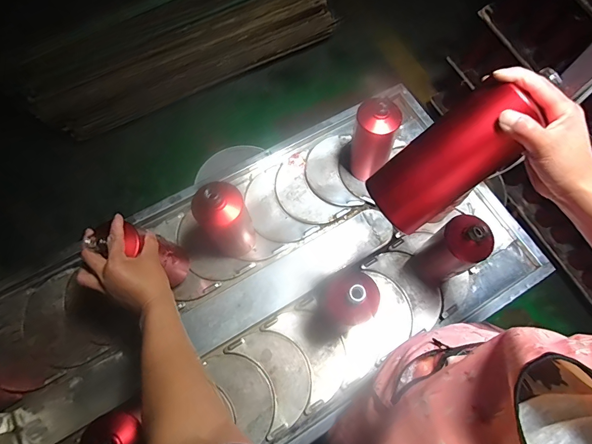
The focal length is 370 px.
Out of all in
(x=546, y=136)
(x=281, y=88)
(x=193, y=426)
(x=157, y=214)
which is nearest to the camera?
(x=546, y=136)

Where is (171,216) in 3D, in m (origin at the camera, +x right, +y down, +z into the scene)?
(-0.263, -0.011, 0.799)

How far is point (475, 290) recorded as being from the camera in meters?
0.74

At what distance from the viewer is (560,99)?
0.34 meters

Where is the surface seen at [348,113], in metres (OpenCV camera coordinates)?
(0.125, -0.255, 0.864)

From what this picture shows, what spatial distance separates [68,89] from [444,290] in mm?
1515

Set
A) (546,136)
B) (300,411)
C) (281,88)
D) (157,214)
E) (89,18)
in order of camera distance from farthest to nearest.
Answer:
(281,88)
(89,18)
(157,214)
(300,411)
(546,136)

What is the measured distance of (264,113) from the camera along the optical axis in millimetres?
1914

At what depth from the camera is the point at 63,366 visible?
0.70 metres

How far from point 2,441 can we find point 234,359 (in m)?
0.38

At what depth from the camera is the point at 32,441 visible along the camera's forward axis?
652mm

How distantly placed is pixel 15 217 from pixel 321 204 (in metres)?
1.24

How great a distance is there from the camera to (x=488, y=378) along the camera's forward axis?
0.28 metres

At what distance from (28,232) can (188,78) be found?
87.9cm

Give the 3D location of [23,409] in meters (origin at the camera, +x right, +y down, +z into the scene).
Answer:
(-0.483, 0.335, 0.682)

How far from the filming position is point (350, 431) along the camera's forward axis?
21.04 inches

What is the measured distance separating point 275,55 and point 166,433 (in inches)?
68.21

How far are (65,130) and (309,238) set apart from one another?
1.24 meters

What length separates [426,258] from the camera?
747 millimetres

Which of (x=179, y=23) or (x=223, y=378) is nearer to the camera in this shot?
(x=223, y=378)

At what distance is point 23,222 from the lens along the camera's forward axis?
1437mm

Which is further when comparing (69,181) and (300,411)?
(69,181)

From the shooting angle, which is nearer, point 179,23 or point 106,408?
point 106,408
